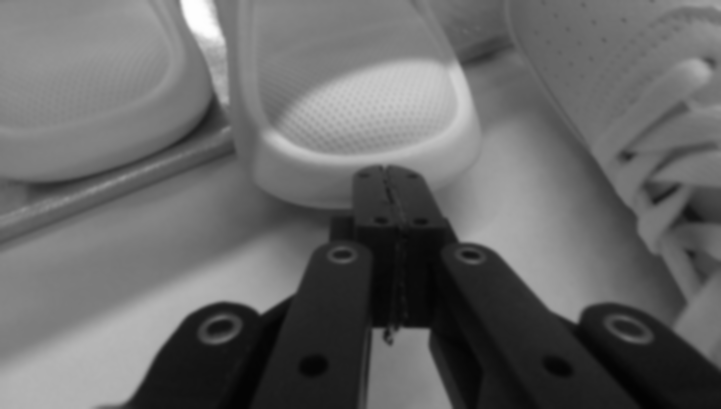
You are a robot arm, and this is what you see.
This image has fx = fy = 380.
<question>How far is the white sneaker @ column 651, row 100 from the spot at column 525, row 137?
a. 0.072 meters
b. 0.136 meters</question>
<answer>a</answer>
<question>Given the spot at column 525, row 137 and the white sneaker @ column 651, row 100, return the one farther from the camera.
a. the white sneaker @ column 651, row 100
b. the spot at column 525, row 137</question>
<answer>b</answer>
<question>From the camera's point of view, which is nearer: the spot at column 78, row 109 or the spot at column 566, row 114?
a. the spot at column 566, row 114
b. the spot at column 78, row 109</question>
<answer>b</answer>
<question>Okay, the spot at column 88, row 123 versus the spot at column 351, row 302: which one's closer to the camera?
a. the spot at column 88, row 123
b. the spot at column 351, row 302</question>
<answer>b</answer>
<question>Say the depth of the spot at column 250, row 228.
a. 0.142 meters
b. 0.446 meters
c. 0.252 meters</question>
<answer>a</answer>
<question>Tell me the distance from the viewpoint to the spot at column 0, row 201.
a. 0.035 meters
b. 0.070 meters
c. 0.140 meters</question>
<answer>c</answer>
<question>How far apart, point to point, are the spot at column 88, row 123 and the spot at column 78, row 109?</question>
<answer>0.007 meters</answer>
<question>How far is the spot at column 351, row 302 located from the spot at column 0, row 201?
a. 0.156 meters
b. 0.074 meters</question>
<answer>a</answer>
